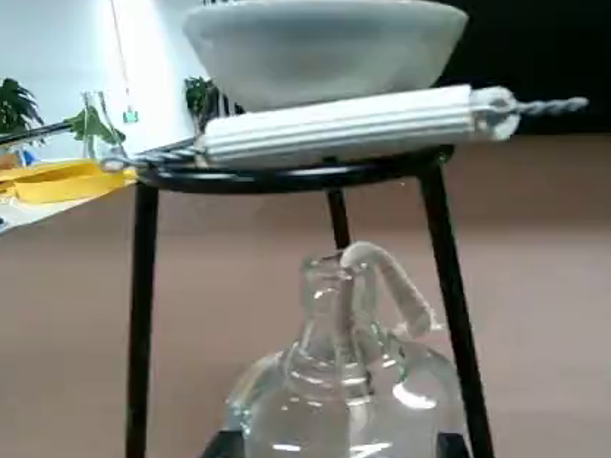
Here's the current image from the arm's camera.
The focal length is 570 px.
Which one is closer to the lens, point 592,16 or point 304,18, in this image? point 304,18
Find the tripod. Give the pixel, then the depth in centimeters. 295,176, 11.8 cm
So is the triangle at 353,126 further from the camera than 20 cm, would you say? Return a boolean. False
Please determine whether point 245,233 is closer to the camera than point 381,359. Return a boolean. False
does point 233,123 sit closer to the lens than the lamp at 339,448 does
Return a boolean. True
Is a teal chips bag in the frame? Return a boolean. False
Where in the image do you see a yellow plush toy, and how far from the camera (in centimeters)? No yellow plush toy visible.
